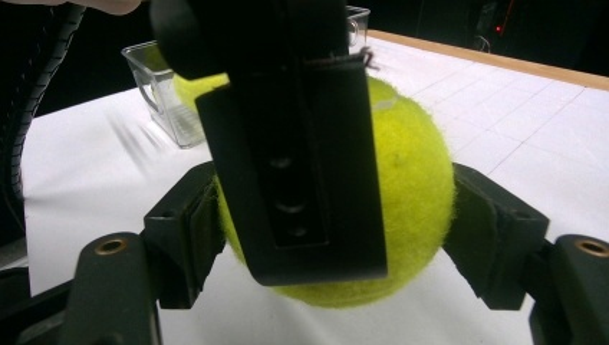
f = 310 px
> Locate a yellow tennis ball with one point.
410,178
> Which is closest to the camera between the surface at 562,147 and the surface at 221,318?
The surface at 221,318
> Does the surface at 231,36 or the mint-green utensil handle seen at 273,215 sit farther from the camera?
I don't see a mint-green utensil handle.
